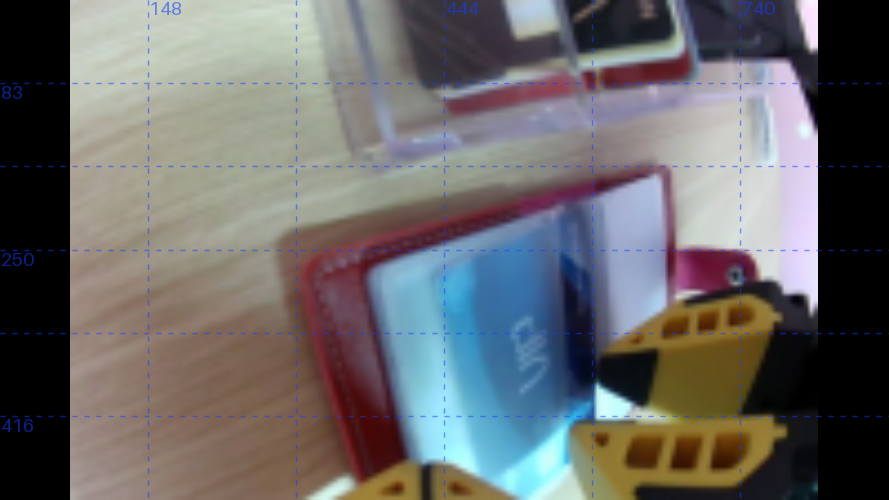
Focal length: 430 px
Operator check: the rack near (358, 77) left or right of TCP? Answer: Left
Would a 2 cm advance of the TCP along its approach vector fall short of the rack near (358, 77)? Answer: Yes
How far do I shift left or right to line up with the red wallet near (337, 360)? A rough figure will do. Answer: 2 cm left
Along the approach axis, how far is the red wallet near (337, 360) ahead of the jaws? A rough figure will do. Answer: 1 cm
